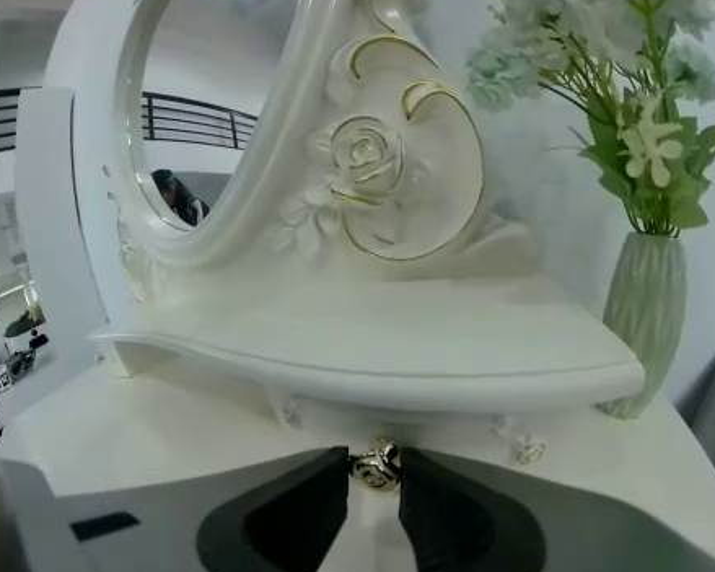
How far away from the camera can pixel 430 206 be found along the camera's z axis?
17.7 cm

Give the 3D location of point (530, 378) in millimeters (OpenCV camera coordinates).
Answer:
(50, 26, 59)

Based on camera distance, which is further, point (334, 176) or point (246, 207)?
point (246, 207)

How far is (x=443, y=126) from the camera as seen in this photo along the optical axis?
15.8 cm

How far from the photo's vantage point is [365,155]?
0.559 ft

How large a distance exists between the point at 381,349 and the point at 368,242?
12.8cm

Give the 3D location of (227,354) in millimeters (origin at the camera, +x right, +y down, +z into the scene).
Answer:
(-68, 34, 117)

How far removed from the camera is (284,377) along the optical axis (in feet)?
0.335

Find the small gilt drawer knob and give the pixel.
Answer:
[373, 468]

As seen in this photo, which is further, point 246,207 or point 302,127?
point 246,207

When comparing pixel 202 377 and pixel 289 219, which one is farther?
pixel 202 377

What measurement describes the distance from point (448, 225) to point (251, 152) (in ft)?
0.627

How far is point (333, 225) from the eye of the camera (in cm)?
21.6

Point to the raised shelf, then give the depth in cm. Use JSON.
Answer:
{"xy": [386, 352], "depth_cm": 8.6}

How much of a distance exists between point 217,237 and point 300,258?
112 mm

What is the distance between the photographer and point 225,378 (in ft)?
0.885

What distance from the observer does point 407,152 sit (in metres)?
0.170

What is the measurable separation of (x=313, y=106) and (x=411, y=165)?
101mm

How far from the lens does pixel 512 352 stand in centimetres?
7.1
